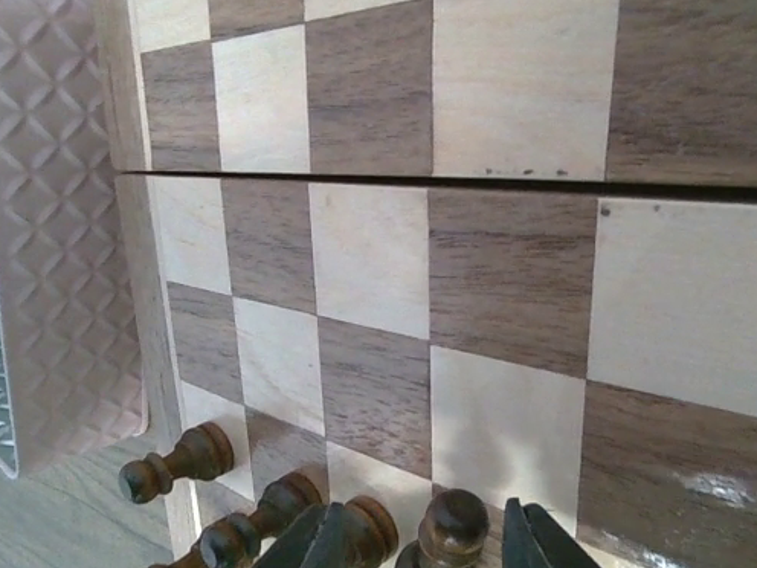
required lateral move for the board at x=508, y=278 - Right.
tool tip to the board at x=508, y=278 along axis - 0.8 inches.
Up/down (gripper camera) from the tool axis to the board at x=508, y=278 - Up.
